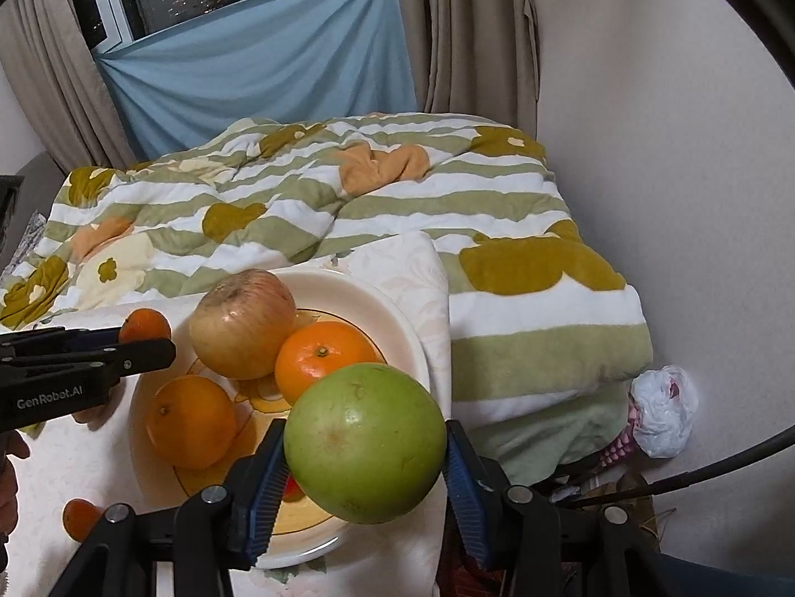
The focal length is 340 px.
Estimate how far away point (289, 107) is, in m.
1.144
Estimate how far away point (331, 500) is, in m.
0.092
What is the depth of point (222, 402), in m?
0.182
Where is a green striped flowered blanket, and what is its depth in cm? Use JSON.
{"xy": [547, 325], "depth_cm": 34.4}
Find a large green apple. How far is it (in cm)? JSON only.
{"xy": [364, 438], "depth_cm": 9.1}
